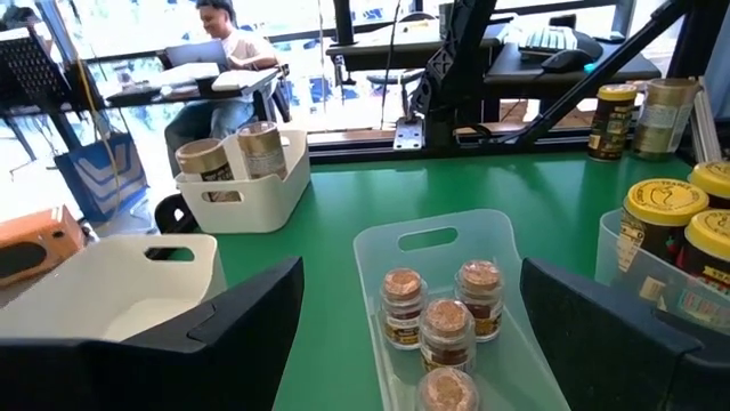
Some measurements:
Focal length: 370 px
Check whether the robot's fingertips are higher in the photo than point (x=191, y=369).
yes
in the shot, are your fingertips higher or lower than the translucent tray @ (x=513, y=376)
higher
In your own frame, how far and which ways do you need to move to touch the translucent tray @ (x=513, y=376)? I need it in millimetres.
102 to the right, 164 down and 128 forward
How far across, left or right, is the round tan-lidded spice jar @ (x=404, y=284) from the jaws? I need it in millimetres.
17 to the right
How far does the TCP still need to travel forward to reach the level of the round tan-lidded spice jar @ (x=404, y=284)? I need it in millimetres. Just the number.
153
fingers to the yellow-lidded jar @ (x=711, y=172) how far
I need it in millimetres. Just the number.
323
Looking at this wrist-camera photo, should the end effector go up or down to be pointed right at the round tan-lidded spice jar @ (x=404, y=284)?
down
